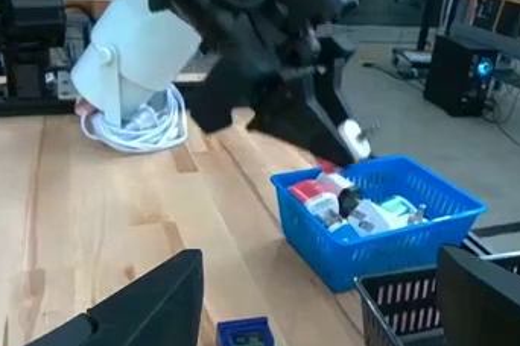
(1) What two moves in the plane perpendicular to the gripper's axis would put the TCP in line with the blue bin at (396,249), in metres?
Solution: Move the gripper 0.075m to the right and 0.118m down.
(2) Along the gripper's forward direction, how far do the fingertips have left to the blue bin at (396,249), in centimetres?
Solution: The blue bin at (396,249) is 24.5cm ahead.
